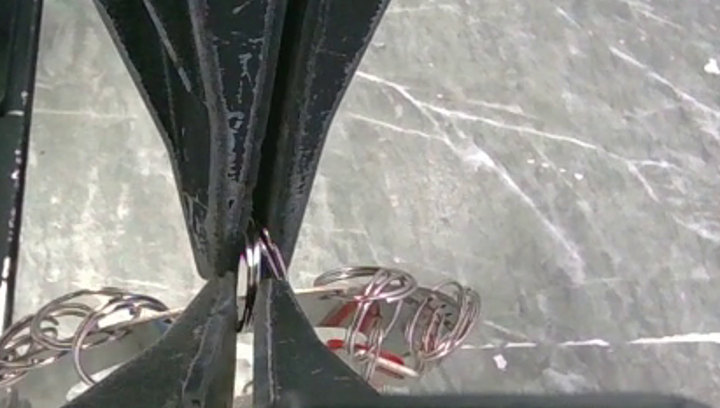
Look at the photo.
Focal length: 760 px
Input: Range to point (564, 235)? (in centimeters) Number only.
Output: 45.3
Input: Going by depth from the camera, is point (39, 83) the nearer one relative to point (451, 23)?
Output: Yes.
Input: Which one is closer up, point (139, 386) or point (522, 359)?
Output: point (139, 386)
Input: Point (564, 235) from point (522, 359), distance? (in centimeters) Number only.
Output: 8.1
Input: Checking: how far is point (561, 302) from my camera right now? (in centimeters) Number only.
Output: 43.5
